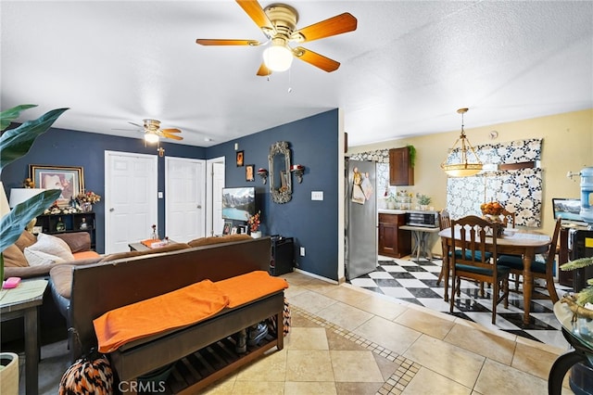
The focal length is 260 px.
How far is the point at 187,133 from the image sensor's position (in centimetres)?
492

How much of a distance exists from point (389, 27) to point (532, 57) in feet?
4.53

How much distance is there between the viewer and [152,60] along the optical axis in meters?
2.17

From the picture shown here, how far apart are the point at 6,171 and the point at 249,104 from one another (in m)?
4.00

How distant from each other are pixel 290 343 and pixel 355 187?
2290 mm

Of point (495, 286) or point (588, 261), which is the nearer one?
point (588, 261)

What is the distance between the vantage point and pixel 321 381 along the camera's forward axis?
1.67 m

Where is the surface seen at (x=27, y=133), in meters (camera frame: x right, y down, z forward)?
(-1.14, -0.27, 1.08)

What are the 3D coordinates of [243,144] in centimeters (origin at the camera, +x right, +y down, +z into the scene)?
(-107, -107, 511)

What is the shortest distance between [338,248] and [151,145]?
4.47 m

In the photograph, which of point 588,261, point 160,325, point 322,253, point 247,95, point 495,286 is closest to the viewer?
point 588,261

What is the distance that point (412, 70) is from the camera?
2.36m

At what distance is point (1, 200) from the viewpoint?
149 cm

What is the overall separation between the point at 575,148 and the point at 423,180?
6.58 feet

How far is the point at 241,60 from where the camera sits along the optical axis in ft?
7.09

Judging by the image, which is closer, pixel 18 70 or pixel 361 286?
pixel 18 70

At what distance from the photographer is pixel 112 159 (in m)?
4.91

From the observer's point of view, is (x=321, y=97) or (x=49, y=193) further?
(x=321, y=97)

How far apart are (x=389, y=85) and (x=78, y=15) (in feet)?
8.54

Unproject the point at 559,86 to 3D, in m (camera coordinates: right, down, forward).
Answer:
(2.75, -1.16, 2.67)

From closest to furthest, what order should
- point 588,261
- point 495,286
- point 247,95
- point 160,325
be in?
point 588,261 → point 160,325 → point 495,286 → point 247,95

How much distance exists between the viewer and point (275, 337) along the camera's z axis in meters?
2.01

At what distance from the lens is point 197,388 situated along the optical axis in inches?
60.2
